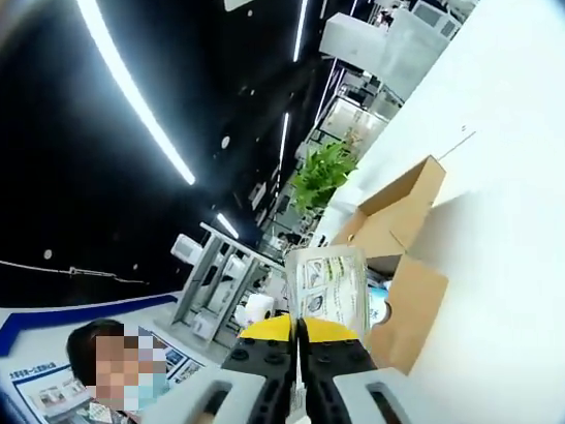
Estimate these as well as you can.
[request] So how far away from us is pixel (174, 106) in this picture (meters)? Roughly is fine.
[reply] That's 1.96 meters.
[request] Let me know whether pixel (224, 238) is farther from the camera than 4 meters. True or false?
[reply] False
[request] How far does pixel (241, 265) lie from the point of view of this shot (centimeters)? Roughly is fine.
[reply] 251 centimeters or so.
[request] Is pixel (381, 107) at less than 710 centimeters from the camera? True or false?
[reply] True
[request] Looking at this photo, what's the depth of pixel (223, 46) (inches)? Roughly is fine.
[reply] Its depth is about 78 inches.
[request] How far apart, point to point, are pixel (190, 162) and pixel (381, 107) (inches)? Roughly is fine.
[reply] They're about 168 inches apart.
